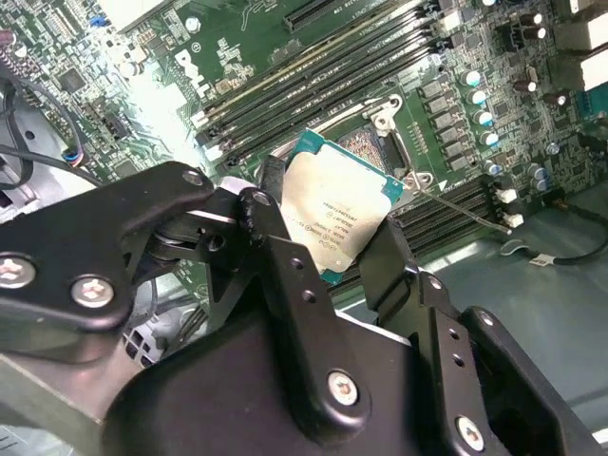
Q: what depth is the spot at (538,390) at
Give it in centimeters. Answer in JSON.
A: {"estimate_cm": 9.0}
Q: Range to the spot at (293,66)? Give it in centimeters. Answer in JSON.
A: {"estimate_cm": 21.8}
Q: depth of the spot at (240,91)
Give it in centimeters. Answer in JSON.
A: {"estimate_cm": 22.3}
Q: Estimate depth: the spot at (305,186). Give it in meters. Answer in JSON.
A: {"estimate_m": 0.141}
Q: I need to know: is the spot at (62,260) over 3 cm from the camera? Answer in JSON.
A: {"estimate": true}
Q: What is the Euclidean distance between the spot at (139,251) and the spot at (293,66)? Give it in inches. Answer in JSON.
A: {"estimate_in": 6.5}
